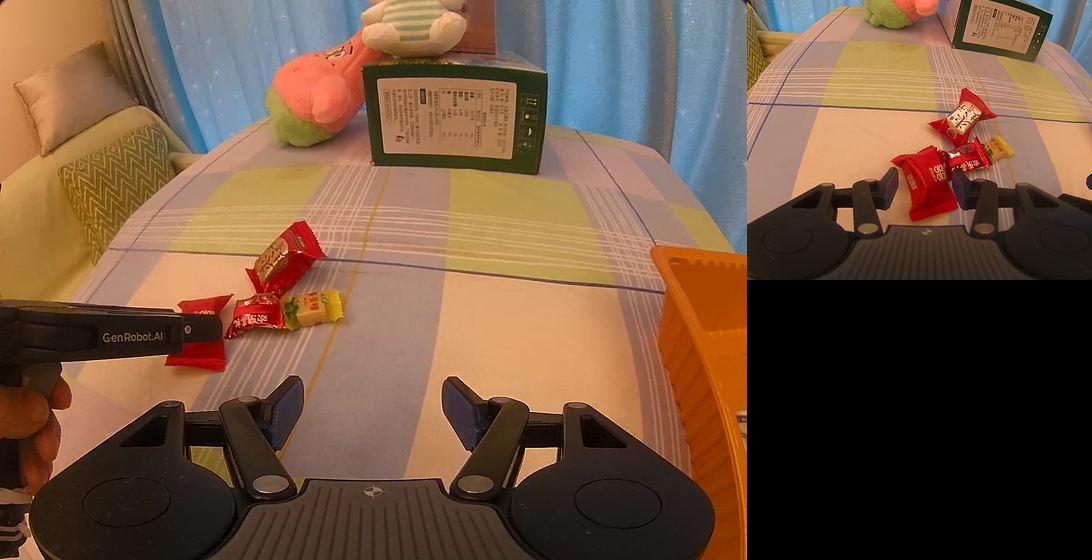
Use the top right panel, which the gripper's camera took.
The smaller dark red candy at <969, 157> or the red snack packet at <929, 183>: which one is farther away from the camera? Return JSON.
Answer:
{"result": "smaller dark red candy"}
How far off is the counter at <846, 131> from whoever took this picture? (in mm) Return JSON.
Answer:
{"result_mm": 209}
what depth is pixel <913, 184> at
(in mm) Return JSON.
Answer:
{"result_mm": 170}
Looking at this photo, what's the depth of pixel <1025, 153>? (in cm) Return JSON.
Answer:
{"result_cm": 22.0}
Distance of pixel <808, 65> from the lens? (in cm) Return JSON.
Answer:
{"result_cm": 27.0}
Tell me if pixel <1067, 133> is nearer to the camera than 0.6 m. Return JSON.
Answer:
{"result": true}
